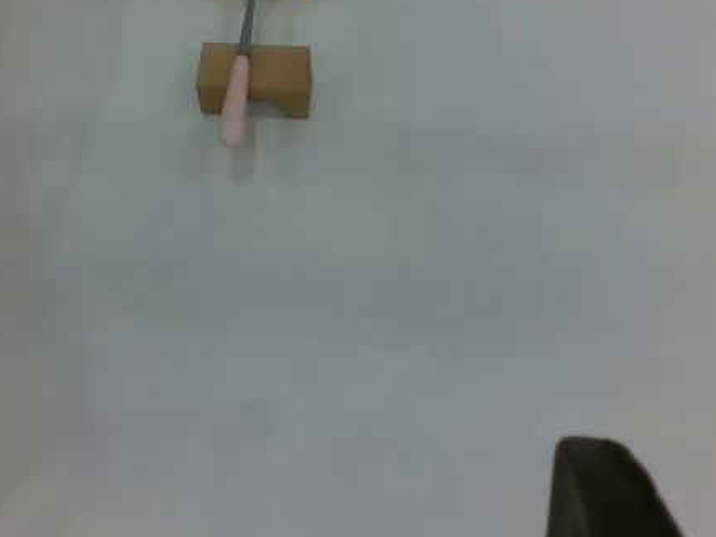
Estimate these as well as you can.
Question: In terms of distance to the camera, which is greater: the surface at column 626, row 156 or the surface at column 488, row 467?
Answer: the surface at column 626, row 156

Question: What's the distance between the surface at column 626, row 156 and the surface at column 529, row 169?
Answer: 5.4 cm

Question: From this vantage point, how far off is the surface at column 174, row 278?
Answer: 51.3 cm

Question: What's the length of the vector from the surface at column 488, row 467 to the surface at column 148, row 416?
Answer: 16.3 cm

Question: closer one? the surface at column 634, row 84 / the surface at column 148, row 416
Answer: the surface at column 148, row 416

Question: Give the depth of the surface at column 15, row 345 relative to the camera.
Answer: 49.2 cm

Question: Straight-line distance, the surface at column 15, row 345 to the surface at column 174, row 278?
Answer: 8.6 cm

